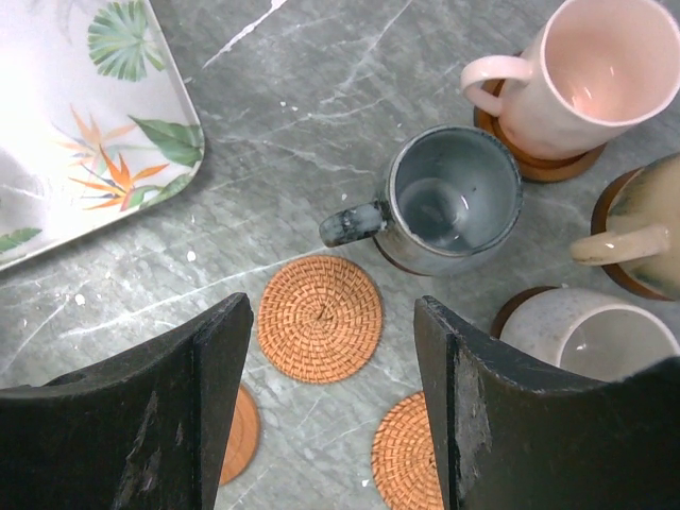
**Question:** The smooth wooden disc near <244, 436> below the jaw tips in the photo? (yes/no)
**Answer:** yes

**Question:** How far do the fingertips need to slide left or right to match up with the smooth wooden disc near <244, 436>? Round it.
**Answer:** left by 0.08 meters

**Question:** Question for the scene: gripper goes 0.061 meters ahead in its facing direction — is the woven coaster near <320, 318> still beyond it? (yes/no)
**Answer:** yes

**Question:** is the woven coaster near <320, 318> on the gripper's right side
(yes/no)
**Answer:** no

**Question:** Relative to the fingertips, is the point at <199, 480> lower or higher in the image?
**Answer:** lower

